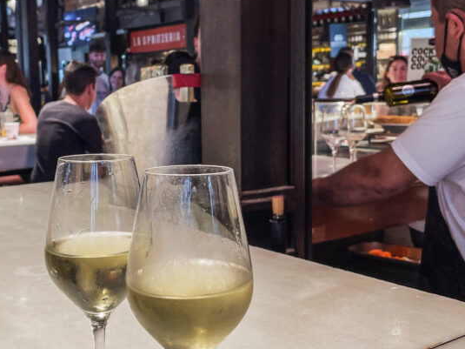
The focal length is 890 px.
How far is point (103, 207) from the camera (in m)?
1.136
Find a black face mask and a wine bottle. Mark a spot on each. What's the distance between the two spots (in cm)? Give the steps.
Black face mask: pixel (449, 62), depth ≈ 228.1 cm
Wine bottle: pixel (402, 93), depth ≈ 270.2 cm
Difference across the image ≈ 4.9 cm
Depth difference = 270.2 − 228.1 = 42.1 cm
Total distance = √(difference across the image² + depth difference²) = √(4.9² + 42.1²) = 42.4 cm
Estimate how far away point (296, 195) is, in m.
2.373
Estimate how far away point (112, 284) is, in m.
1.118
